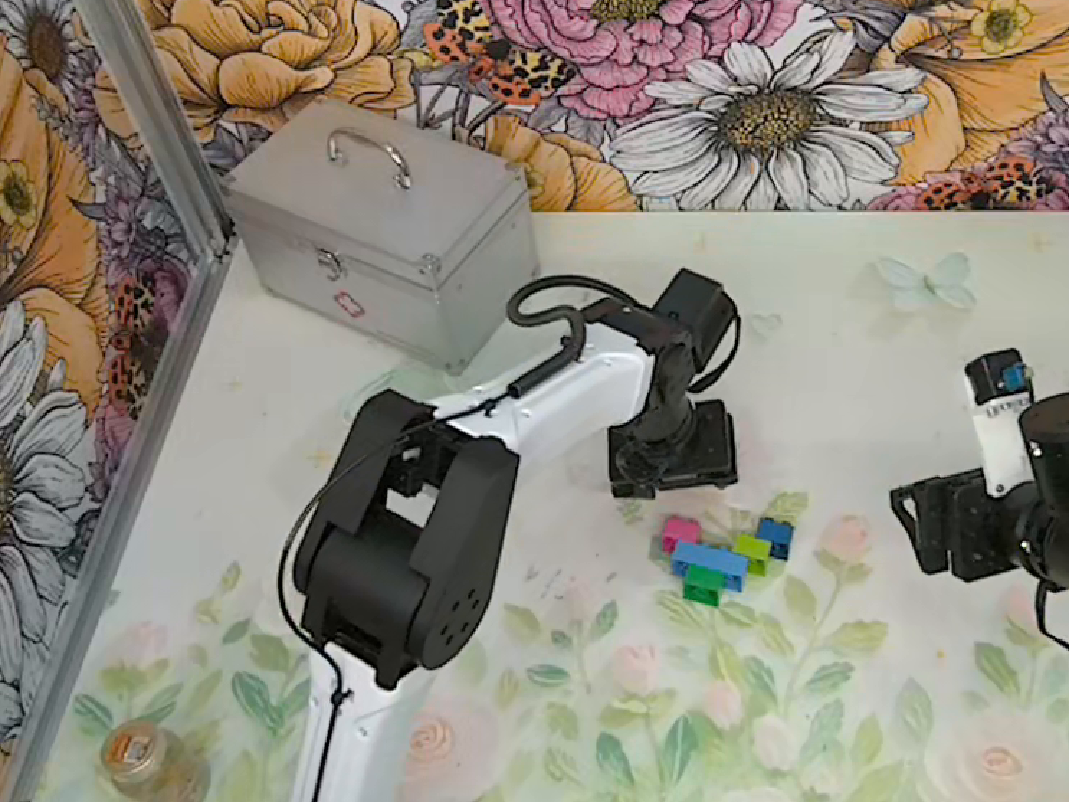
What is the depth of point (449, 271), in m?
1.017
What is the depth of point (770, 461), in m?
1.046
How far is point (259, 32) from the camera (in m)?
1.083
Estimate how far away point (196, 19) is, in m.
1.068
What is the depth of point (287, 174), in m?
1.052
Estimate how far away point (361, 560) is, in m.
0.580
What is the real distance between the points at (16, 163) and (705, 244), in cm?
66.2
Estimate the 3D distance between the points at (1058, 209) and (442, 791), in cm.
89.9
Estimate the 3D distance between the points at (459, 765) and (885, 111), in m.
0.758
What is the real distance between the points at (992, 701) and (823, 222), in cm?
57.5
